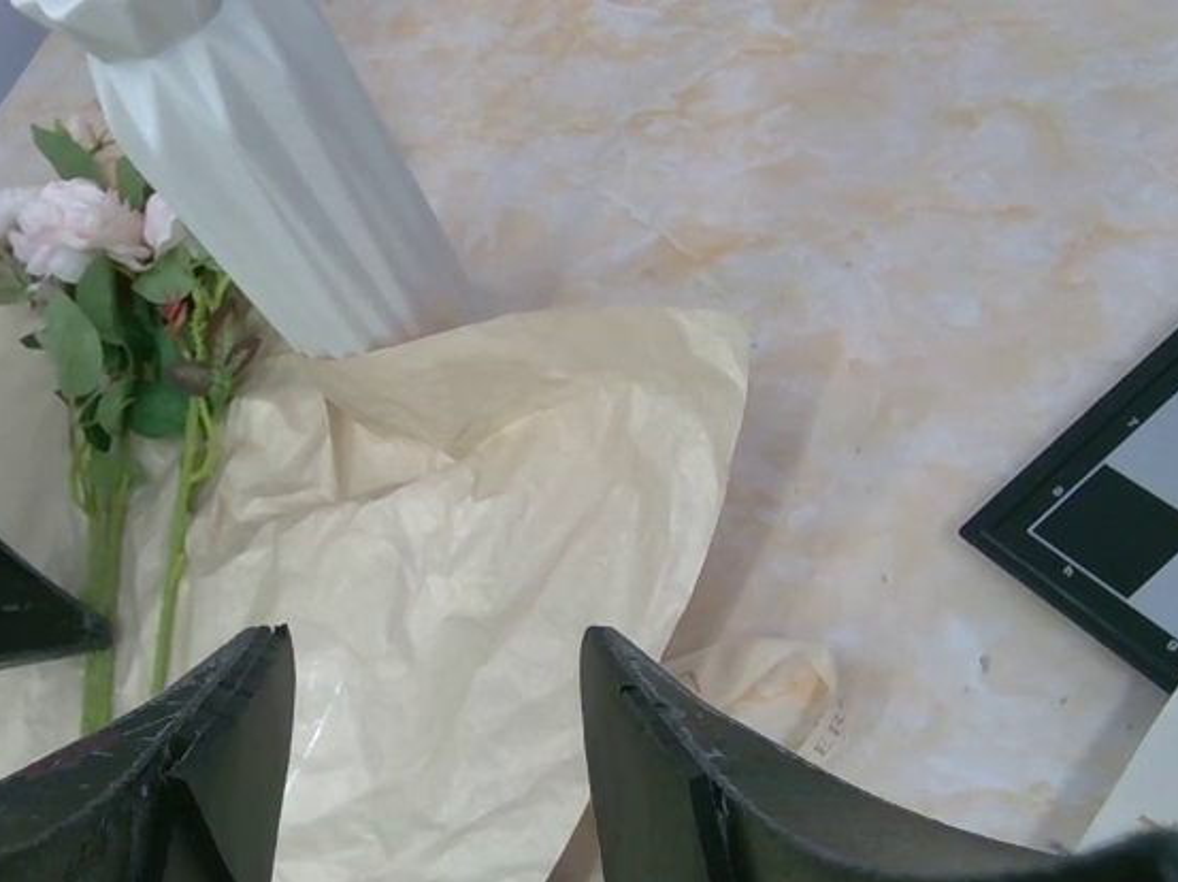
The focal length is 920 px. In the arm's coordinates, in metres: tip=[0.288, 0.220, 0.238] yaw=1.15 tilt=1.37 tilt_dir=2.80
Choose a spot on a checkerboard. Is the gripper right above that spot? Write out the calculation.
Checkerboard: pixel (1172, 523)
Going straight down, the gripper lands at: (648, 844)
Offset right in the picture ≈ 0.184 m
Offset up in the picture ≈ 0.088 m
Picture right, in the arm's axes = (cos(yaw), sin(yaw)) = (cos(1.15), sin(1.15)) = (0.408, 0.913)
Picture up, in the arm's axes = (-sin(yaw), cos(yaw)) = (-0.913, 0.408)
Move = offset right × picture right + offset up × picture up = 0.184 × (0.408, 0.913) + 0.088 × (-0.913, 0.408) = (-0.005, 0.204) m
Target = tip + move = (0.288, 0.220) + (-0.005, 0.204) = (0.283, 0.424) m
Distance to move = √((-0.005)² + 0.204²) = 0.204 m
Lined up (within 0.02 m)? 0.204 ≥ 0.02, so no
